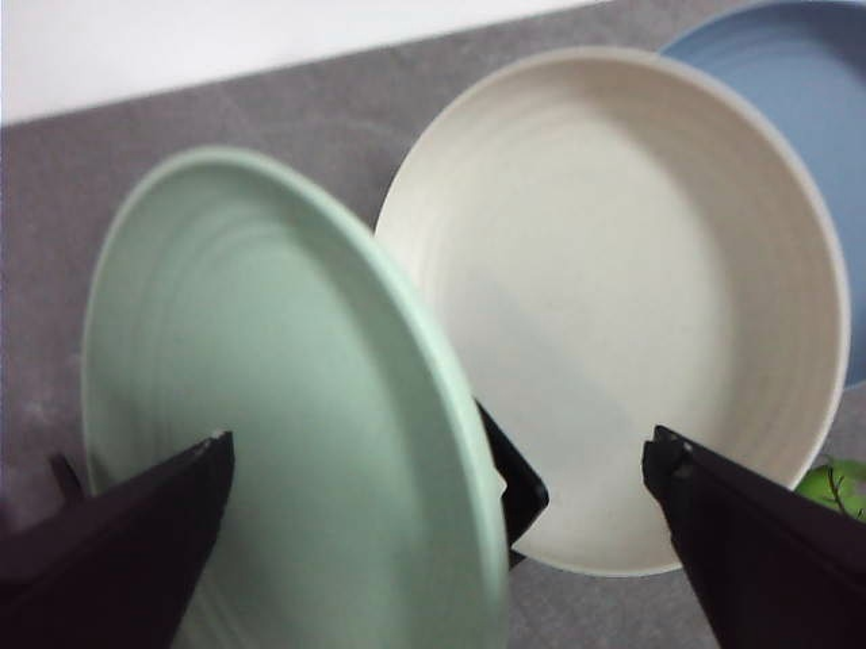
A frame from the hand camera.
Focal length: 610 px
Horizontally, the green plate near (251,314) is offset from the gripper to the left.
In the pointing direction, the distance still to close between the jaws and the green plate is 0.049 meters.
